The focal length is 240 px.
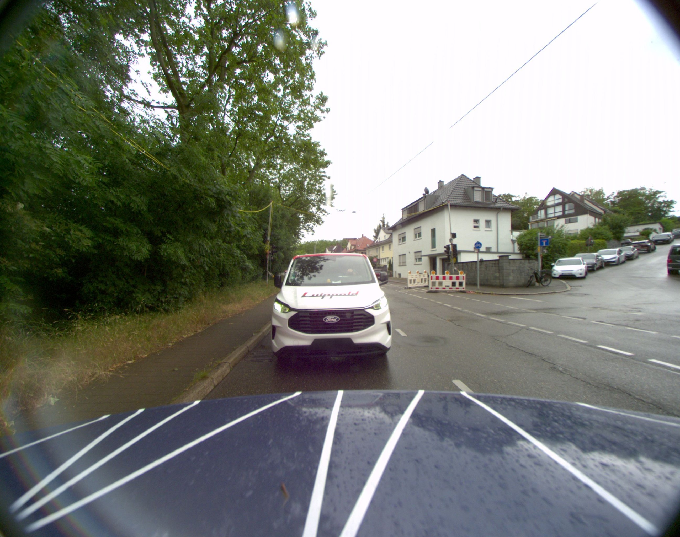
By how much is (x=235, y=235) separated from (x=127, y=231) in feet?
8.47

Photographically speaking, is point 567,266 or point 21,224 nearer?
point 21,224

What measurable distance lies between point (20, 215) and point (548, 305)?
582 inches

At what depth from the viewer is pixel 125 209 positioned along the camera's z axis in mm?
4594

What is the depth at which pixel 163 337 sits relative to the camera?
459 centimetres

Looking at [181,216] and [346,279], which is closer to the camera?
[346,279]

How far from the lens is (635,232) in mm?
53191

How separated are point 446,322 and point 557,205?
64.7 metres

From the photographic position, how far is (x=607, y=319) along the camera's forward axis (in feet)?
22.5

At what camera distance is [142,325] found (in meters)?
6.03

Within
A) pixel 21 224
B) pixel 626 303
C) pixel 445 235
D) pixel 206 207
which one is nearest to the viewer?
pixel 21 224

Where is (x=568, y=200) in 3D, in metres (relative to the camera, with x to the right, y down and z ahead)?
(47.06, -14.74, 49.55)

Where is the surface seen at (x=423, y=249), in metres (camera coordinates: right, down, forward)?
(9.56, -2.54, 27.83)

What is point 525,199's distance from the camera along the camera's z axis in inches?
2792

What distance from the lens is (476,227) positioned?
2566cm

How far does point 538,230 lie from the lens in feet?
72.5

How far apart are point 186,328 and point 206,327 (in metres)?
0.85

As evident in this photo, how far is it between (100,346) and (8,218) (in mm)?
2038

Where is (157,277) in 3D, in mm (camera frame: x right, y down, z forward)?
(-5328, 172, 6920)

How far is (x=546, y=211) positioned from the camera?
53.0 m

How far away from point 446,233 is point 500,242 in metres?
6.40

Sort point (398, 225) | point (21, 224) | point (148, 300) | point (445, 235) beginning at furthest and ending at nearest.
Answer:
point (398, 225) > point (445, 235) > point (148, 300) > point (21, 224)

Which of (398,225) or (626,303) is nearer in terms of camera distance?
(626,303)
